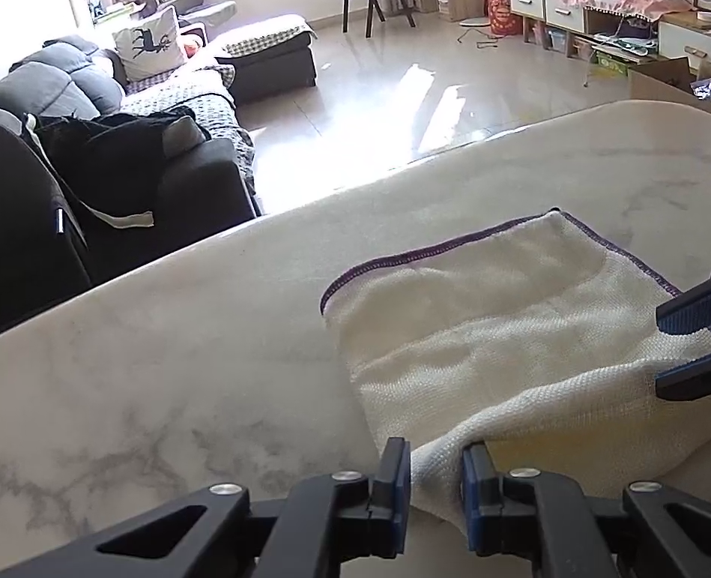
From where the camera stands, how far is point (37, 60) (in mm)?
1951

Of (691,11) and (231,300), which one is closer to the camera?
(231,300)

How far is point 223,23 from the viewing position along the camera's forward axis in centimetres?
387.8

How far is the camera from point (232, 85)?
9.790ft

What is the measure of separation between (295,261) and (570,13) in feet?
9.658

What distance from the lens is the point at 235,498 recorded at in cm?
9.6

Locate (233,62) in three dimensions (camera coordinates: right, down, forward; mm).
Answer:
(-713, -1262, 2902)

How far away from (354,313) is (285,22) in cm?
336.7

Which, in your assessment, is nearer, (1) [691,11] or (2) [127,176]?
(2) [127,176]

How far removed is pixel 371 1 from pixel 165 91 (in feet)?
7.541

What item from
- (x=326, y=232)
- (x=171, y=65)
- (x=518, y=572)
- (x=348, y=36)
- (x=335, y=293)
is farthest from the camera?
(x=348, y=36)

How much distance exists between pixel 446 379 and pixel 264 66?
3.105 m

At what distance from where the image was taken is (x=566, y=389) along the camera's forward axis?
167 mm

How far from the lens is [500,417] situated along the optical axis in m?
0.163

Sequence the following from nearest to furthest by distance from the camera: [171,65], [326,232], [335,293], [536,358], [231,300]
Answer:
1. [536,358]
2. [335,293]
3. [231,300]
4. [326,232]
5. [171,65]

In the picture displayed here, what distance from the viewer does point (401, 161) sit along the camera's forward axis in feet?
6.961

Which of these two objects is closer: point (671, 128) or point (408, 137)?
point (671, 128)

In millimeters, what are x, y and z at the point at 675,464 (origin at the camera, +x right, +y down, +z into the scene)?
(115, 64, 171)

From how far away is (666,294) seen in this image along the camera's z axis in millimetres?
217

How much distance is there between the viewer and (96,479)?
0.766ft

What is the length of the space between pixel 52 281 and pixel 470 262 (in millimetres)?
925

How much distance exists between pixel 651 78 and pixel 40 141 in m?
1.766

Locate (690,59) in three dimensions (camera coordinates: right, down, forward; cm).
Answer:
(136.4, -99.6, 188.7)
